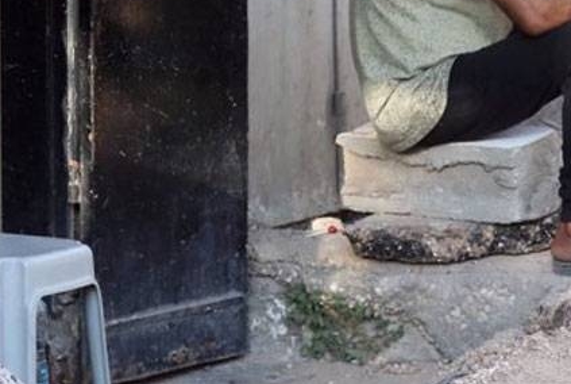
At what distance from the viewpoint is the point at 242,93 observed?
681 centimetres

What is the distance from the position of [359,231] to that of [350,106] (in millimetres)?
904

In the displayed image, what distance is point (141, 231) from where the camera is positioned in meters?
6.54

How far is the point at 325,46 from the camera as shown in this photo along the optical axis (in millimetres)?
7890

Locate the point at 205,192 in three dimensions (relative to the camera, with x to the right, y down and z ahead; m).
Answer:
(-0.23, 0.00, 6.75)

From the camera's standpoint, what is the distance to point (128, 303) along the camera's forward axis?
21.5 ft

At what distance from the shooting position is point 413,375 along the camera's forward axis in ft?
23.0

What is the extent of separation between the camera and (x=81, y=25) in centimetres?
627

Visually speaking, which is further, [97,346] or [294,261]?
[294,261]

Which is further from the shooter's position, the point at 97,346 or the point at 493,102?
the point at 493,102

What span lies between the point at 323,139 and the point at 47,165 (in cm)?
176

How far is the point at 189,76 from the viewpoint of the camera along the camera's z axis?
6.61 metres

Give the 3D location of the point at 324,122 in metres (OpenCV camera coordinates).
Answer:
(0.13, -0.23, 7.91)

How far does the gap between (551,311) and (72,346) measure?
4.42 feet

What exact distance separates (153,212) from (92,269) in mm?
870

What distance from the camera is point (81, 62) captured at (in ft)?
20.7

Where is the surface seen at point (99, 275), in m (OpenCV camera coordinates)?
(-0.50, 0.22, 6.45)

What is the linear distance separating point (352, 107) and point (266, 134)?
0.56 metres

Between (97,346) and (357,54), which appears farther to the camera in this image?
(357,54)

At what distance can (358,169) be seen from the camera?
7379mm

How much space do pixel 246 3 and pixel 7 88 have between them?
2.64 ft
